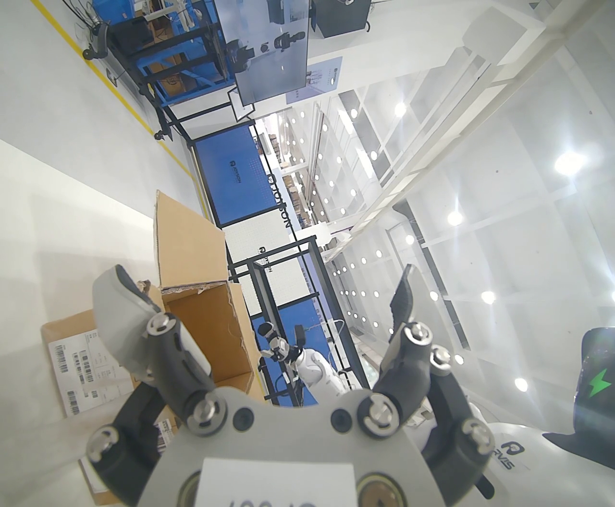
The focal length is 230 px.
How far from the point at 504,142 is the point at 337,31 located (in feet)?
11.10

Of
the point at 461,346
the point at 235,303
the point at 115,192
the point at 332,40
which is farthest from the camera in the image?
the point at 461,346

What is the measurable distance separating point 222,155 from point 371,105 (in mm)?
3149

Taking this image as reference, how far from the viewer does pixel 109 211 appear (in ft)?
1.49

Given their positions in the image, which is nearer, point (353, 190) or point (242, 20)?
point (242, 20)

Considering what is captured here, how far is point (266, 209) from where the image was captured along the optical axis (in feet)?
11.38

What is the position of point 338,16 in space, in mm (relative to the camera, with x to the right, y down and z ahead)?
(562, -3032, 2693)

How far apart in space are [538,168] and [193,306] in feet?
17.60

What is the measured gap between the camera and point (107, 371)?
255mm

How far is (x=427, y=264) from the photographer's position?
5111 mm

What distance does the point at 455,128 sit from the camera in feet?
12.92

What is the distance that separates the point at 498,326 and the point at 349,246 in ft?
11.90

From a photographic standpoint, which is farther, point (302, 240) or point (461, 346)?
point (461, 346)

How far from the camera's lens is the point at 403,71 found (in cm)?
364.1

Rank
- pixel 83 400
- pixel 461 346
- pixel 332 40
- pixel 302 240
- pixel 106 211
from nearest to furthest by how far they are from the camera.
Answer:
pixel 83 400
pixel 106 211
pixel 302 240
pixel 332 40
pixel 461 346

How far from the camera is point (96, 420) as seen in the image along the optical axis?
0.25 metres

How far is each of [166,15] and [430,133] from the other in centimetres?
427.6

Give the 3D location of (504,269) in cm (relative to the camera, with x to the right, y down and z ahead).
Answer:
(377.6, 20.9, 394.7)

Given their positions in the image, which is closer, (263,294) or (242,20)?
(263,294)

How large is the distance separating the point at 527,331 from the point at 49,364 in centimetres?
576.0

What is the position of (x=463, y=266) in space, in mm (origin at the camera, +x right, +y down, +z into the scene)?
(3388, 175, 4473)

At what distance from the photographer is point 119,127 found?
70.52 inches

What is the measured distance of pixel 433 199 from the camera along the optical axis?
4.65m
